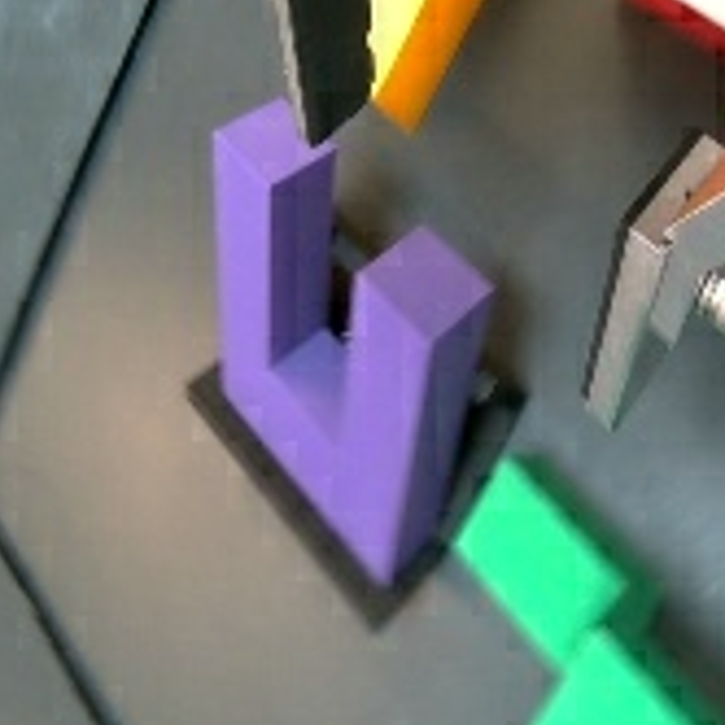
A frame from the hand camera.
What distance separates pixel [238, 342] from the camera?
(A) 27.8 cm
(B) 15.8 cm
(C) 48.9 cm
A
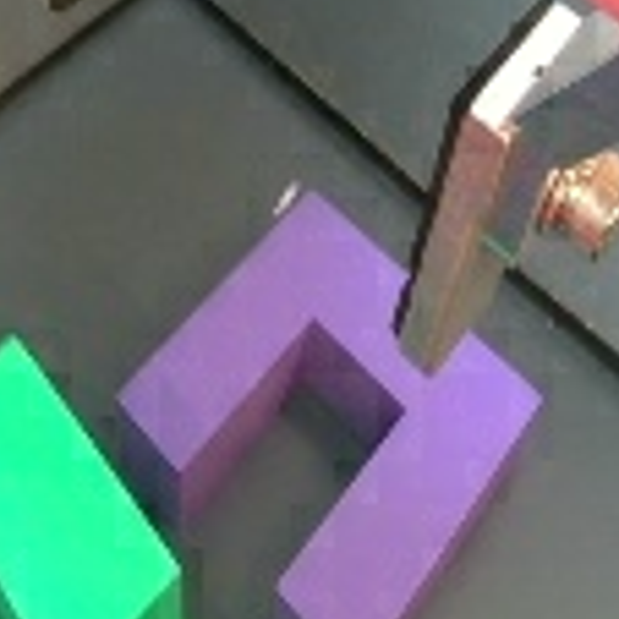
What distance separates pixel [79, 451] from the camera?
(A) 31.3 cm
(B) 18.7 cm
B
